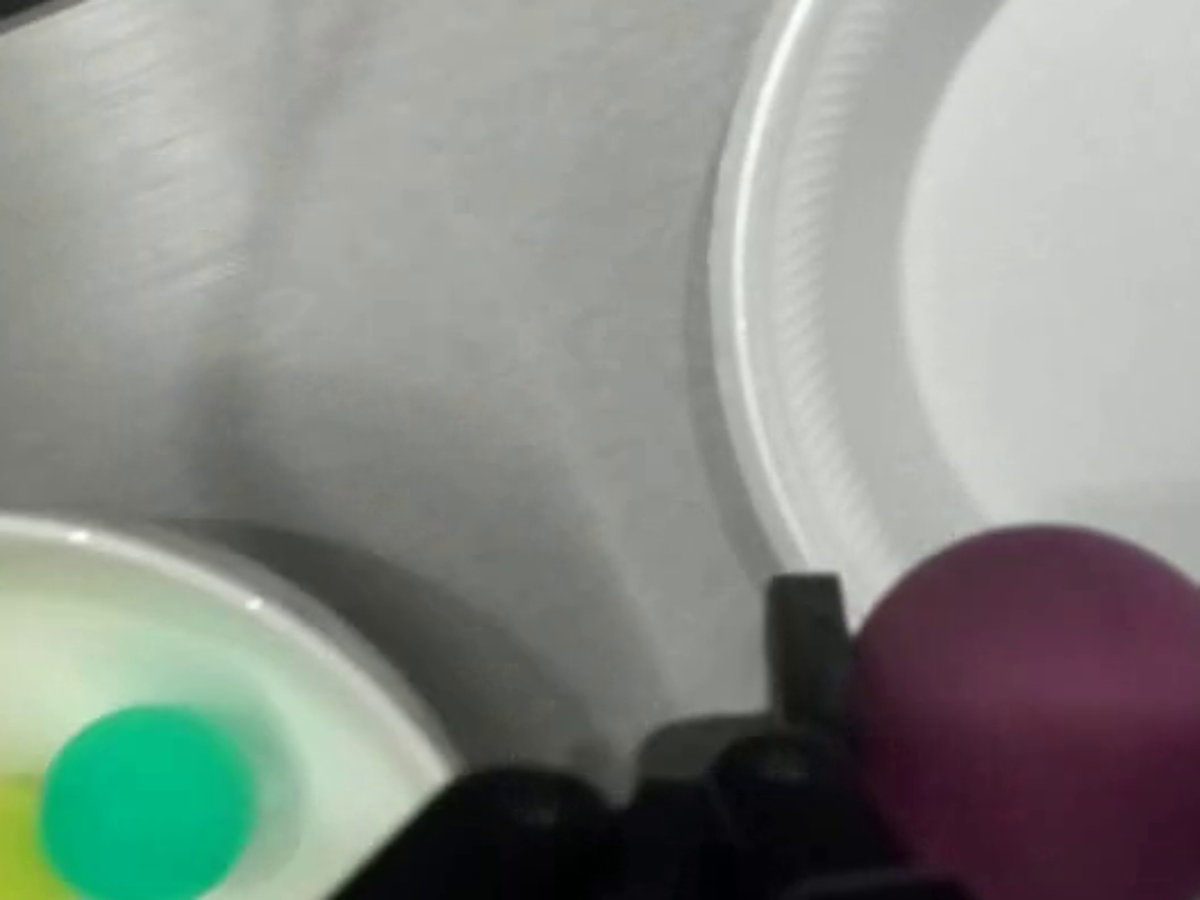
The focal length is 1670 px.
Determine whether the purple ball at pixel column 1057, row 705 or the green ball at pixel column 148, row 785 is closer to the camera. Should be the purple ball.
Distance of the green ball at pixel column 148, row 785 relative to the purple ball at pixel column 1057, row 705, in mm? 221mm
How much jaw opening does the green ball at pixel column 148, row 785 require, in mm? Best guess: 39mm.
